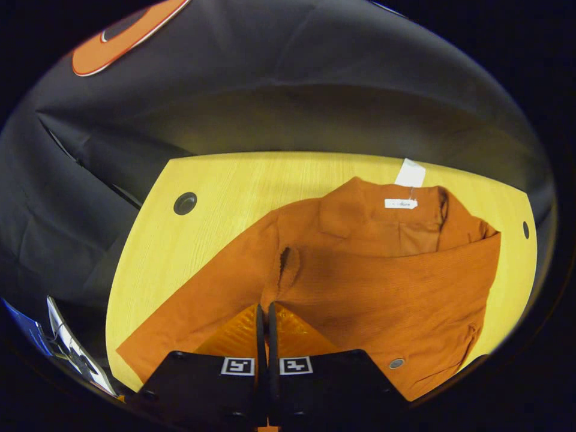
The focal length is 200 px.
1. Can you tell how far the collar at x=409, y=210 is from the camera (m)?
0.258 metres
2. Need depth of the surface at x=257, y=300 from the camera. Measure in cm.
23.0 centimetres
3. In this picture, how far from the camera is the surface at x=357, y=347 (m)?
0.165 metres
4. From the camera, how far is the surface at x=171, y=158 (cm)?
38.9 centimetres
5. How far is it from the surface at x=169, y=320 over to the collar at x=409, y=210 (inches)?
17.3 inches
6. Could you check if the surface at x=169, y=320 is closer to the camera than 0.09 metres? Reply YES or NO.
NO
